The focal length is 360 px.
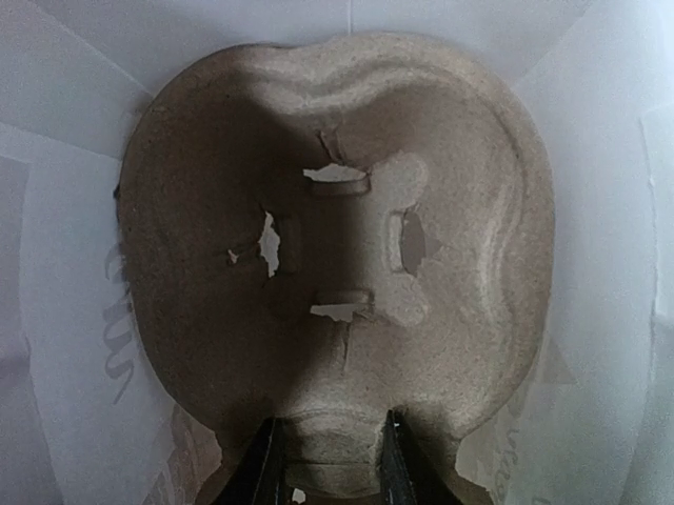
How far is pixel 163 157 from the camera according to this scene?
8.4 cm

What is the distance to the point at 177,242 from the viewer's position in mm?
90

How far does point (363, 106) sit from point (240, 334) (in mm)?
69

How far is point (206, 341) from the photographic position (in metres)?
0.095

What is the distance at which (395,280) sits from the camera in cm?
9.9

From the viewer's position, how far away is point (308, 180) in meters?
0.100

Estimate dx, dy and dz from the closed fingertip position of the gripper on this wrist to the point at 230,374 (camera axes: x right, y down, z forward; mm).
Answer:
(-28, -17, 1)

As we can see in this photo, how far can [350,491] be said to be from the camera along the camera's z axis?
0.290 ft

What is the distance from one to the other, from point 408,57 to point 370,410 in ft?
0.277

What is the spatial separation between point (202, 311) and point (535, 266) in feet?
0.278

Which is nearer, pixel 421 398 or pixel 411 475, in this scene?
pixel 411 475

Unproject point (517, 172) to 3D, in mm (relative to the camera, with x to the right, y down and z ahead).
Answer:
(41, -17, 70)

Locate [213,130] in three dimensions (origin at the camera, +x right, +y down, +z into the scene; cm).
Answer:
(-2.9, -3.0, 8.4)

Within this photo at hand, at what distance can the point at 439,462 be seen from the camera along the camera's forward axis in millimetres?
80

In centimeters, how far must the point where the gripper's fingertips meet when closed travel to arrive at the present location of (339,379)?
1.7

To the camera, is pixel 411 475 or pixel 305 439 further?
pixel 305 439

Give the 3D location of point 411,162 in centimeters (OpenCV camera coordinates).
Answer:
(2.1, -2.2, 8.9)

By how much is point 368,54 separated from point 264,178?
0.046 m

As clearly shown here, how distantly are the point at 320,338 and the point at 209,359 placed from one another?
3.2 centimetres

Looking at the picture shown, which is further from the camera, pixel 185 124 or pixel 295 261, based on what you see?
pixel 295 261

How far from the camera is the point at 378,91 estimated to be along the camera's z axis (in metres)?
0.071

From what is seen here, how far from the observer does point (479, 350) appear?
82 millimetres

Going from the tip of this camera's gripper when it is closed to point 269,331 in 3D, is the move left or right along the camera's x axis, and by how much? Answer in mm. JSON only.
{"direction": "left", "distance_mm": 18}

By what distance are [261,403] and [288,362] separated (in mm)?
14
